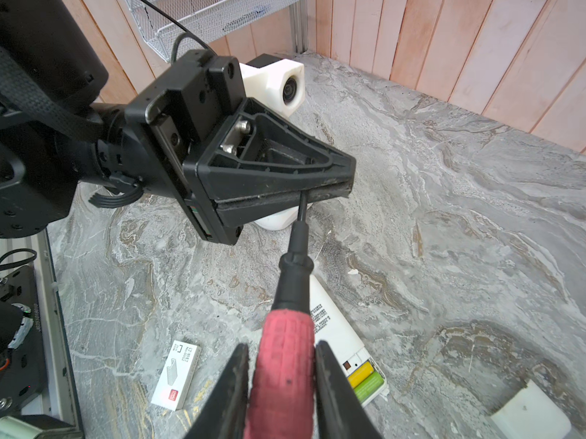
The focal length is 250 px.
Prompt: Distance of the batteries at (363, 376) from camera < 5 inches? Write 1 for yes and 0 for no.
Response: 0

Prompt: Where along the depth axis is the white remote at (330, 319), counting from the camera (inches)?
Response: approx. 10.8 inches

Prompt: For this image, is the camera closer to pixel (160, 424) or not, when compared with pixel (80, 323)? Write 1 for yes and 0 for no.
Response: 1

Prompt: Which would the camera see as farther away: the screwdriver at (284, 379) or the desk at (479, 247)?
Response: the desk

